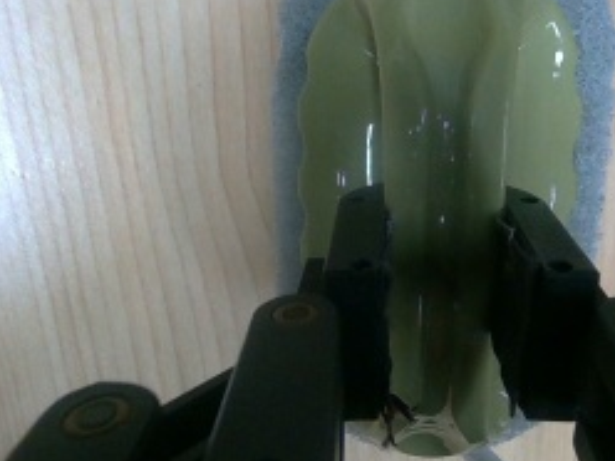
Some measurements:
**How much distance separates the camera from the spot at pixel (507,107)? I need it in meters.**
0.090 m

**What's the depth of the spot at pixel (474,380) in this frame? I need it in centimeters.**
10.0 cm

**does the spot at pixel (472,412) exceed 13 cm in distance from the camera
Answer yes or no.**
No

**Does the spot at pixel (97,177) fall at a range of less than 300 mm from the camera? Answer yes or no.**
Yes

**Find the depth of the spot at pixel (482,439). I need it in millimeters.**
102 mm

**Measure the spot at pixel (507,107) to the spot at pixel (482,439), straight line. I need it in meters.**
0.063 m

